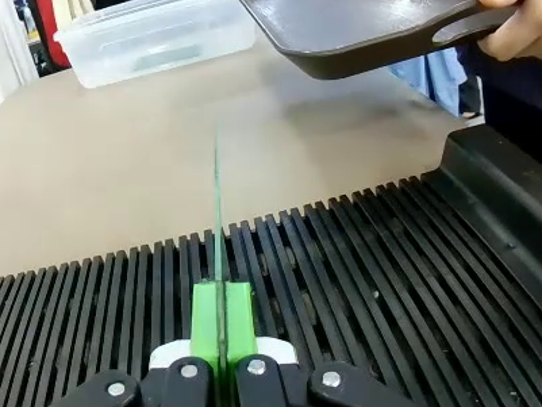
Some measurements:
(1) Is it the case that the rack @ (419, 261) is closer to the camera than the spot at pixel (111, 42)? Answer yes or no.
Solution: Yes
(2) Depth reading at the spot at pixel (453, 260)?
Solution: 24.0 cm
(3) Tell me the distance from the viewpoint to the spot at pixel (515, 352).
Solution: 18.4 cm
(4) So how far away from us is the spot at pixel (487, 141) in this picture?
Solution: 28.2 cm
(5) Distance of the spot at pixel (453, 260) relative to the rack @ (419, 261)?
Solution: 1.8 cm
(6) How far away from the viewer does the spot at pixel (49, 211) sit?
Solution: 40.0 cm
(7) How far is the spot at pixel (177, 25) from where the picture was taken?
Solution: 68.3 cm
